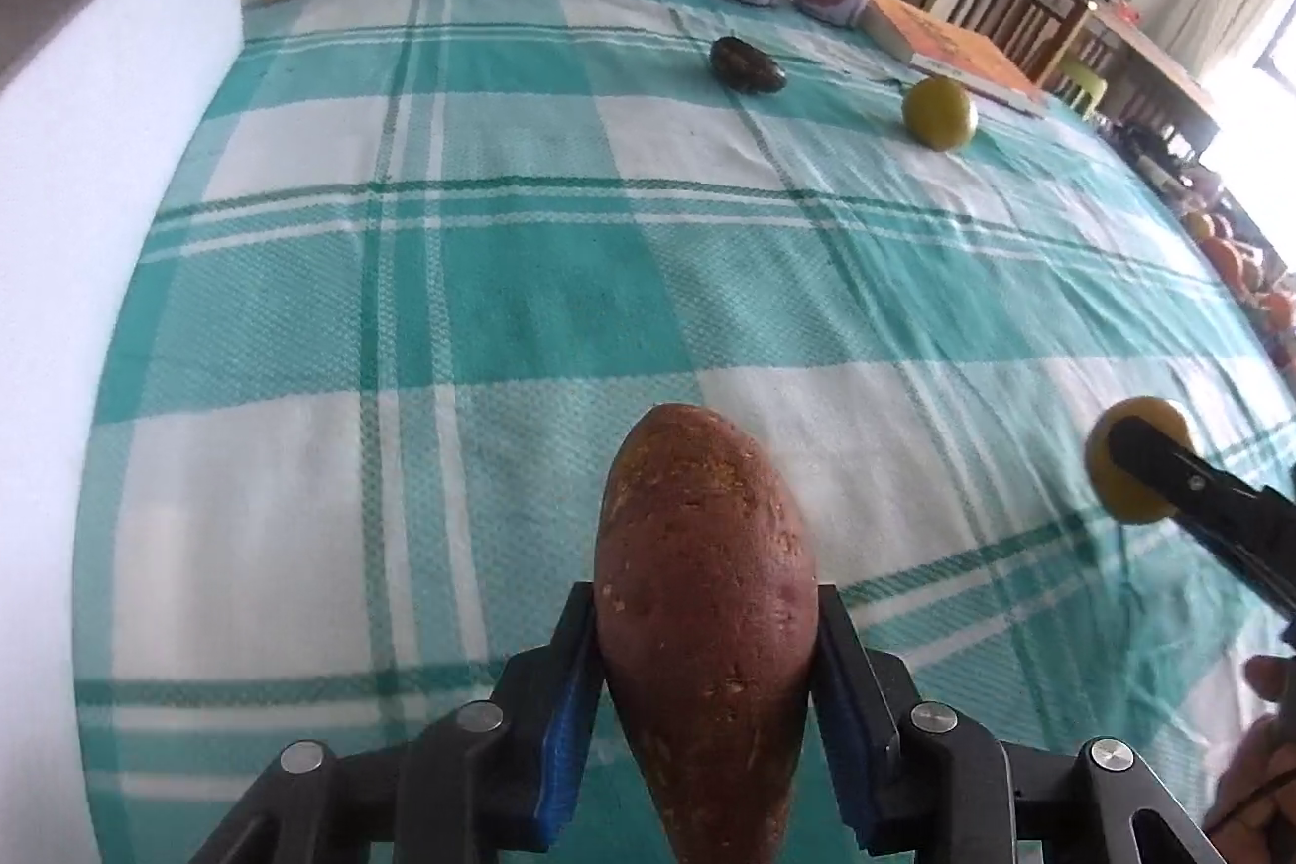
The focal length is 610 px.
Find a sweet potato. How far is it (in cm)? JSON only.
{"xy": [706, 594], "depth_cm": 9.2}
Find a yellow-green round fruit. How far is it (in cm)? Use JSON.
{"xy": [937, 111], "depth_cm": 32.9}
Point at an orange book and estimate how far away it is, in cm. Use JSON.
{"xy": [926, 44], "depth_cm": 44.8}
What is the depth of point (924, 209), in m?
0.295
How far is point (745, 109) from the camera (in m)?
0.297
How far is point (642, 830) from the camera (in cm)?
11.8
